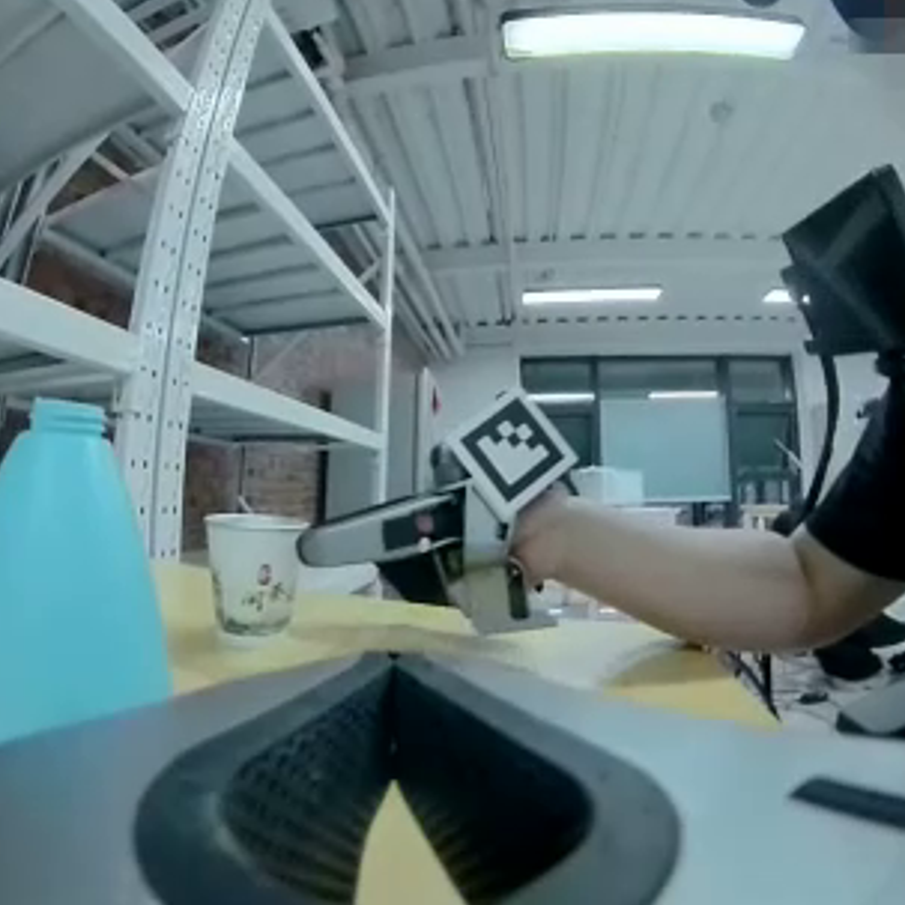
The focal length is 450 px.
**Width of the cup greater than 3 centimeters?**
yes

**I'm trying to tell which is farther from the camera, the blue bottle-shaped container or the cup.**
cup

